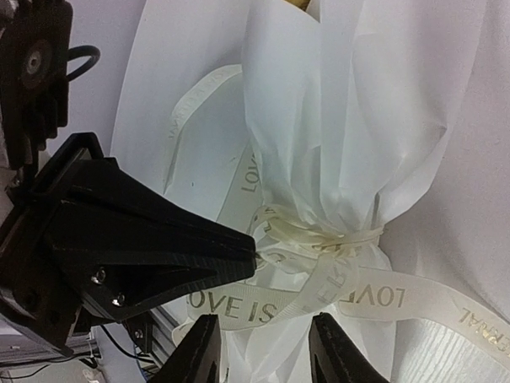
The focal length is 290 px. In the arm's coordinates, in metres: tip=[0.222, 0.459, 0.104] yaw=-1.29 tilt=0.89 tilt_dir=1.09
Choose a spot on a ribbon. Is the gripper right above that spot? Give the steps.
Ribbon: pixel (405, 299)
Where the gripper would land: (304, 310)
Offset right in the picture: about 0.030 m
Offset up in the picture: about -0.005 m, after correcting for the viewing angle (in raw pixels, the point is above the landing spot)
Picture right, in the arm's axes = (cos(yaw), sin(yaw)) = (cos(-1.29), sin(-1.29)) = (0.277, -0.961)
Picture up, in the arm's axes = (-sin(yaw), cos(yaw)) = (0.961, 0.277)
Move = offset right * picture right + offset up * picture up = 0.030 * (0.277, -0.961) + (-0.005) * (0.961, 0.277) = (0.004, -0.030) m
Target = tip + move = (0.222, 0.459) + (0.004, -0.030) = (0.226, 0.429) m
Distance to move = sqrt(0.004^2 + (-0.030)^2) = 0.030 m
Lined up (within 0.02 m)? 0.030 >= 0.02, so no
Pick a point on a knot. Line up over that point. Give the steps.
Knot: pixel (320, 240)
Where the gripper would land: (304, 310)
Offset right in the picture: about -0.003 m
Offset up in the picture: about 0.028 m
Picture right, in the arm's axes = (cos(yaw), sin(yaw)) = (cos(-1.29), sin(-1.29)) = (0.277, -0.961)
Picture up, in the arm's axes = (-sin(yaw), cos(yaw)) = (0.961, 0.277)
Move = offset right * picture right + offset up * picture up = -0.003 * (0.277, -0.961) + 0.028 * (0.961, 0.277) = (0.026, 0.011) m
Target = tip + move = (0.222, 0.459) + (0.026, 0.011) = (0.248, 0.470) m
Distance to move = sqrt(0.026^2 + 0.011^2) = 0.028 m
Already lined up (within 0.02 m)? 0.028 >= 0.02, so no
